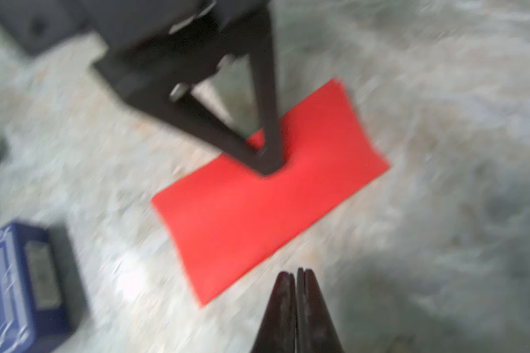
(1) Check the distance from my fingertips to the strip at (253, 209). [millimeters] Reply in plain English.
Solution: Around 51 mm to the strip at (253, 209).
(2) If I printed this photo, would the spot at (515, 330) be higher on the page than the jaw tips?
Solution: No.
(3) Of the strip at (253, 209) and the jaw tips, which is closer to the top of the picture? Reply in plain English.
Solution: The strip at (253, 209) is closer to the top edge than the jaw tips.
